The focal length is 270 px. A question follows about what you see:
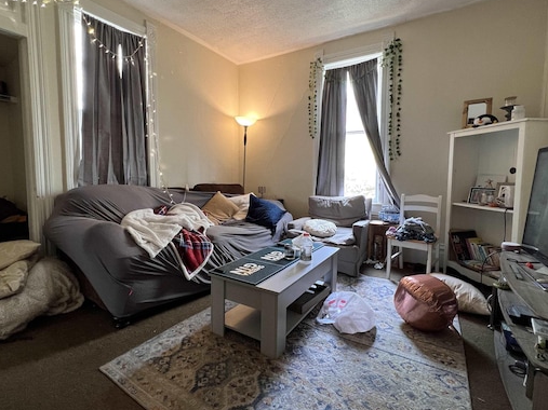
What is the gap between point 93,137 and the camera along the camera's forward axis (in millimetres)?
2552

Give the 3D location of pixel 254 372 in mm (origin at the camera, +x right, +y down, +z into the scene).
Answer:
(-114, 906, 1506)

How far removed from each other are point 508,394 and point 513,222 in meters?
1.50

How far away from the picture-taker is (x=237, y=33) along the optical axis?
11.0ft

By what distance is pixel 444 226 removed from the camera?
3.04 meters

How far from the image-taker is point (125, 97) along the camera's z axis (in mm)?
2787

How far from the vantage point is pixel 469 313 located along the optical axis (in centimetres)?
226

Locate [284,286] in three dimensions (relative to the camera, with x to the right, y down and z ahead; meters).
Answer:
(0.06, 0.48, 1.63)

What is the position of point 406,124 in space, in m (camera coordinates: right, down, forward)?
(1.59, -0.99, 3.32)

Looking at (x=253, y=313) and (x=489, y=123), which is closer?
(x=253, y=313)

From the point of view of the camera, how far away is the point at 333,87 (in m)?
3.70

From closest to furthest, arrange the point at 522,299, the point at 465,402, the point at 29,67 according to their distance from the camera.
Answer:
the point at 522,299, the point at 465,402, the point at 29,67

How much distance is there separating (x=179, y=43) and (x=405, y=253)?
386 centimetres

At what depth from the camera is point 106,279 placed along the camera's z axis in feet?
5.86

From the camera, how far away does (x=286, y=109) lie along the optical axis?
404 centimetres

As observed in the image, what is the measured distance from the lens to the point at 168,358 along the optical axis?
5.16 ft

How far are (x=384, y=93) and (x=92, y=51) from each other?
10.8ft

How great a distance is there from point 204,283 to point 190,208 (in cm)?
94

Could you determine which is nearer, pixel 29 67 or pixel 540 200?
pixel 540 200

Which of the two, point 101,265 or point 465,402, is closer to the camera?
point 465,402

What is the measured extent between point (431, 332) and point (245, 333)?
1.27 meters

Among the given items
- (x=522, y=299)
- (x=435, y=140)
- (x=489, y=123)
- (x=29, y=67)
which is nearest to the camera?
(x=522, y=299)

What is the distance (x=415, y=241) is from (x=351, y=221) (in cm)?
81
